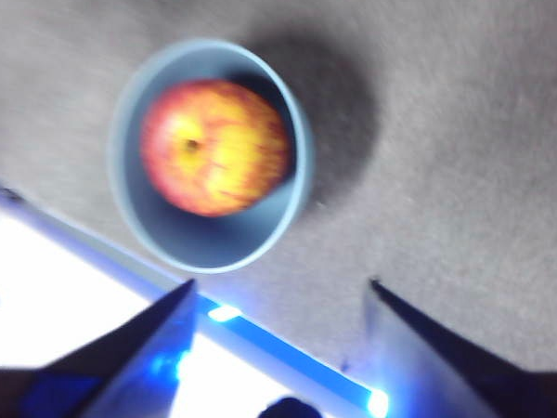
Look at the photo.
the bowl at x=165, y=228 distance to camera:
24.6 cm
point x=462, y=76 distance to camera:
21.2 cm
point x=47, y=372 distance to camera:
6.5 cm
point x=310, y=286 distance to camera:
26.0 cm
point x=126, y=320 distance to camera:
34.2 cm
